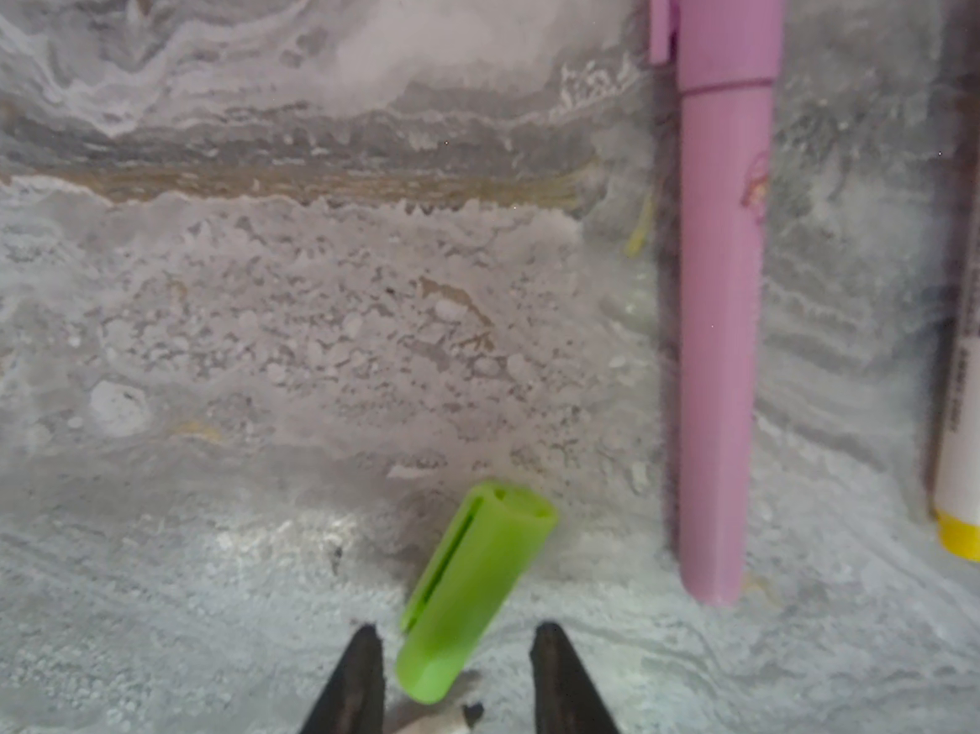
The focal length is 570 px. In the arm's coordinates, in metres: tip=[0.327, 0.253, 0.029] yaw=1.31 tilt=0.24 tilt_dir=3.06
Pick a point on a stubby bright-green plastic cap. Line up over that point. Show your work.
Stubby bright-green plastic cap: pixel (468, 585)
Where the gripper would land: (450, 631)
Offset right in the image ≈ 0.004 m
Offset up in the image ≈ 0.009 m
Image right, in the arm's axes = (cos(yaw), sin(yaw)) = (cos(1.31), sin(1.31)) = (0.258, 0.966)
Image up, in the arm's axes = (-sin(yaw), cos(yaw)) = (-0.966, 0.258)
Move = offset right · image right + offset up · image up = 0.004 · (0.258, 0.966) + 0.009 · (-0.966, 0.258) = (-0.008, 0.006) m
Target = tip + move = (0.327, 0.253) + (-0.008, 0.006) = (0.319, 0.259) m
Length of the move = √((-0.008)² + 0.006²) = 0.010 m
Lined up before moving (within 0.02 m)? 0.010 < 0.02, so yes
